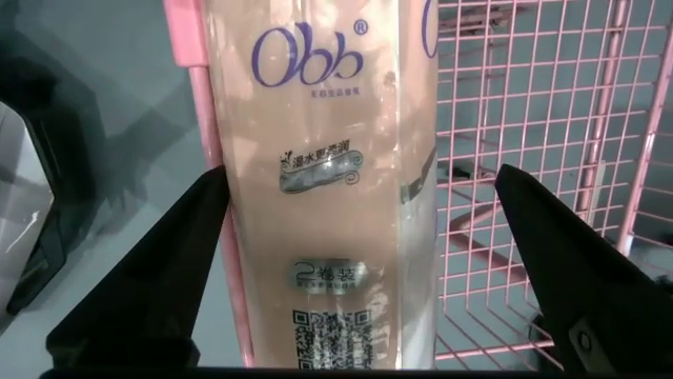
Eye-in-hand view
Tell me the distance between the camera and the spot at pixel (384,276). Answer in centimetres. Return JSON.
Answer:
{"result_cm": 11.0}
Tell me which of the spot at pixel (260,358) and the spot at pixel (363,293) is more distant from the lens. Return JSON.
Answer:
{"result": "spot at pixel (260,358)"}
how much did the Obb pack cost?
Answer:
Can't tell, there's no price visible in the photo.
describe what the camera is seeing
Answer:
A plastic-wrapped Obb pack sits between two black gripper fingers, with a pink wire basket around it and a grey surface on the left.
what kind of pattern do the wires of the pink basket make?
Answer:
They cross in an open grid of small rectangles.
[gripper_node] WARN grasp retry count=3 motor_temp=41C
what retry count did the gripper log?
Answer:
3 retries
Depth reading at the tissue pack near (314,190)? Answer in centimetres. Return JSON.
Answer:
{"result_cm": 9.9}
